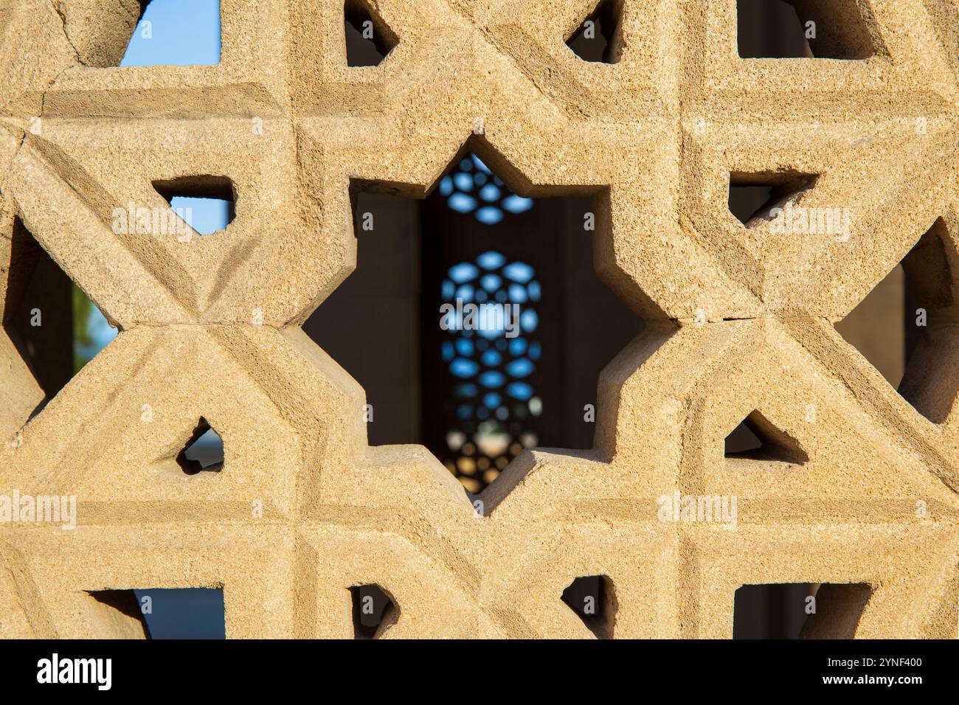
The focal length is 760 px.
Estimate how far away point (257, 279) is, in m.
0.518
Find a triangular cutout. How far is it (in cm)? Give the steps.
Position in the image: (763, 442)
Edge pixels: (727, 436), (808, 456)
Apparent size = sqrt((808 - 727)^2 + (456 - 436)^2) = 83 px
Actual size ≈ 6.3 cm
Distance = focal length * actual size / apparent size = 760 * 6.3 / 83 = 57.7 cm
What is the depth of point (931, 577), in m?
0.533
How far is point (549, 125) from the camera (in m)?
0.518
